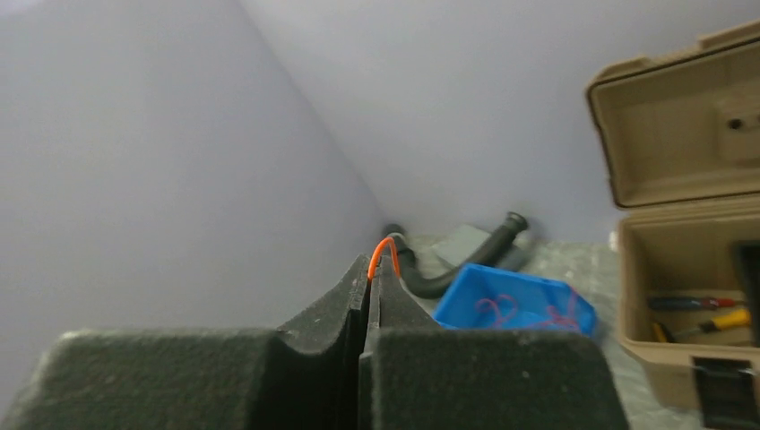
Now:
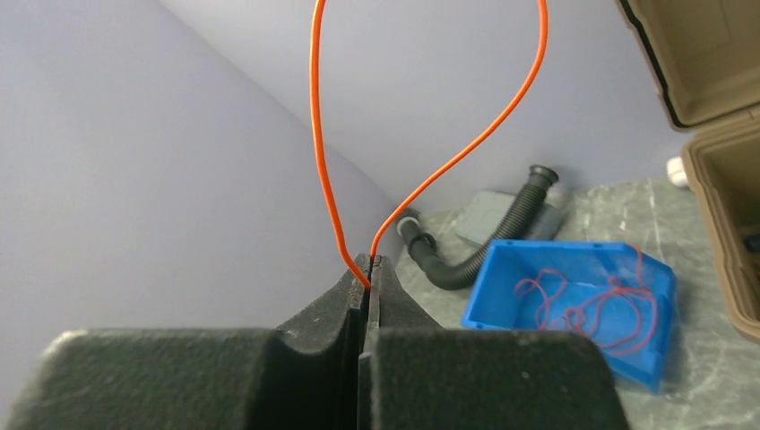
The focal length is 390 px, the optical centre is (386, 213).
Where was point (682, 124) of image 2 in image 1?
[620, 204]
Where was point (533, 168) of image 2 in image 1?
[510, 214]
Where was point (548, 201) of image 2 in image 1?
[516, 243]
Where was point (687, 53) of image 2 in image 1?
[630, 156]
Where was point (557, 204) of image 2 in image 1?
[523, 248]
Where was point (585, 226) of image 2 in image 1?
[541, 269]
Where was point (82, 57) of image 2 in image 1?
[171, 37]
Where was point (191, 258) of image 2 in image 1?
[213, 222]
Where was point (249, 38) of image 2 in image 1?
[306, 55]
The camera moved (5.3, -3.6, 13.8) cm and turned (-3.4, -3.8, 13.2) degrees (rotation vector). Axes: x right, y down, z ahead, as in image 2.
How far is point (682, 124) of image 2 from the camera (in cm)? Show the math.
Match in image 1: (620, 204)
Lens distortion: small
Without the rotation = (620, 204) rotated by (3.4, 3.8, -13.2) degrees = (647, 121)
Shift in x = 647 - 682 = -35 px
Pixels from centre = 647 - 386 = 261 px
Depth = (focal length * move right - pixels from centre * move ahead) / shift = (390 * 5.3 - 261 * 13.8) / (-35) = (2067 - 3601.8) / (-35) = -1534.8 / (-35) = 43.9 cm
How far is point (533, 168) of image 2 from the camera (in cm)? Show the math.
Match in image 1: (510, 214)
Lens distortion: small
Without the rotation = (510, 214) rotated by (3.4, 3.8, -13.2) degrees = (534, 159)
Shift in y = 159 - 168 = -9 px, too small to triangulate
Depth by eye ~ 69.1 cm
